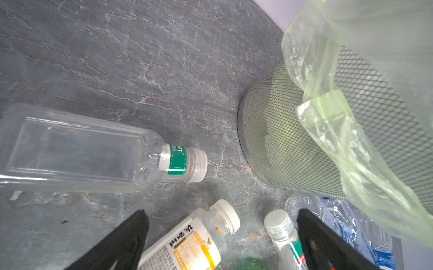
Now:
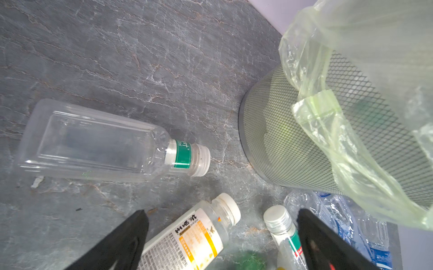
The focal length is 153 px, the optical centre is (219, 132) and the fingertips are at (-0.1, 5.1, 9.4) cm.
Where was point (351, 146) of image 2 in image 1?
[363, 153]
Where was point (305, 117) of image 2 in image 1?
[311, 120]
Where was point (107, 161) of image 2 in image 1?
[94, 170]
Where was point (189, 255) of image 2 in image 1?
out of view
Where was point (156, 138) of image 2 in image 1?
[147, 144]
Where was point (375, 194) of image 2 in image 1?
[388, 207]
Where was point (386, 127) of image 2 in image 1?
[403, 132]
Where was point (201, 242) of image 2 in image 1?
[197, 255]
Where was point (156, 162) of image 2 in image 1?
[149, 167]
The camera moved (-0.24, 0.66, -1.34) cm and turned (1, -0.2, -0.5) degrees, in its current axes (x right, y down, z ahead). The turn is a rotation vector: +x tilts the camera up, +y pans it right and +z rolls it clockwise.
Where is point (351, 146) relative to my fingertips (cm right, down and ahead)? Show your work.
In image 1: (363, 153)
Lens distortion: small
With the camera's turn undone = (363, 153) rotated by (-1, 0.2, 0.5) degrees = (364, 157)
Disparity in x = 364 - 351 = 13 px
Pixels from centre = 364 - 219 = 145 px
Depth = (focal length * move right - pixels from centre * move ahead) / disparity = (153 * (-0.24) - 145 * (-1.34)) / 13 = (-36.72 - (-194.3)) / 13 = 157.58 / 13 = 12.1 cm
Right of the camera = (x - centre x) * depth / focal length = (351 - 219) * 12.1 / 153 = 10.4 cm
Down from the camera = (y - centre y) * depth / focal length = (146 - 132) * 12.1 / 153 = 1.1 cm
From the fingertips = (right, down, depth) - fingertips = (10.4, 1.1, 12.1) - (-0.1, 5.1, 9.4) = (10.5, -4.0, 2.7) cm
Would closing now pinch that exact spot? no
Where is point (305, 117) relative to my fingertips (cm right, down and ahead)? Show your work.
In image 1: (311, 120)
Lens distortion: small
With the camera's turn undone = (311, 120) rotated by (-1, 0.2, 0.5) degrees = (312, 123)
Disparity in x = 312 - 305 = 7 px, too small to triangulate
Depth ≈ 14.0 cm
Right of the camera = (x - centre x) * depth / focal length = (305 - 219) * 14.0 / 153 = 7.9 cm
Down from the camera = (y - centre y) * depth / focal length = (117 - 132) * 14.0 / 153 = -1.4 cm
From the fingertips = (right, down, depth) - fingertips = (7.9, -1.4, 14.0) - (-0.1, 5.1, 9.4) = (8.0, -6.5, 4.6) cm
Would closing now pinch that exact spot? no
